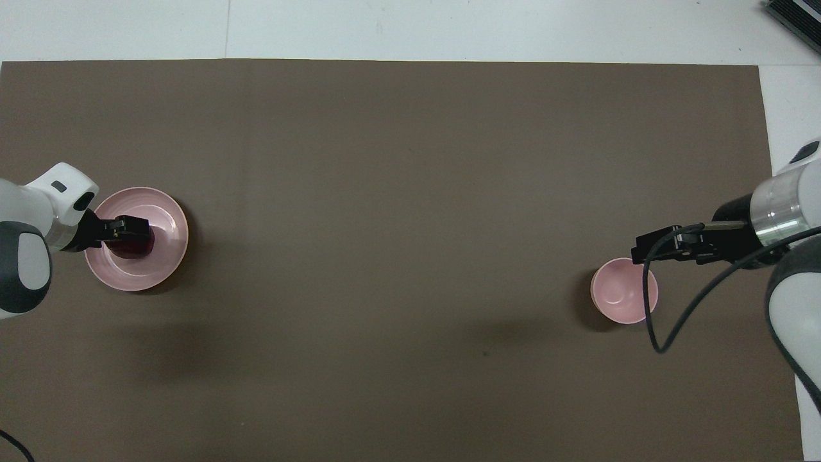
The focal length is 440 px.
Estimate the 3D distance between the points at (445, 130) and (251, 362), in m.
0.60
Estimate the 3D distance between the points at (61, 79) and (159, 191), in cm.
34.7
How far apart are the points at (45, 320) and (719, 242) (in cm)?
111.2
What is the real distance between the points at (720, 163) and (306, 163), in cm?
84.7
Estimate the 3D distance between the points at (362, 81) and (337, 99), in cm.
6.6
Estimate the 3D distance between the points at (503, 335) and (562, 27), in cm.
66.9
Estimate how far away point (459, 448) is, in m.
0.82
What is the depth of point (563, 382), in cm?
84.8
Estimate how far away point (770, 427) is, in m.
0.84
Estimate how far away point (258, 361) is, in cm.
84.7
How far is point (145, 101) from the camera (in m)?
0.92
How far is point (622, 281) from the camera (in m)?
0.86
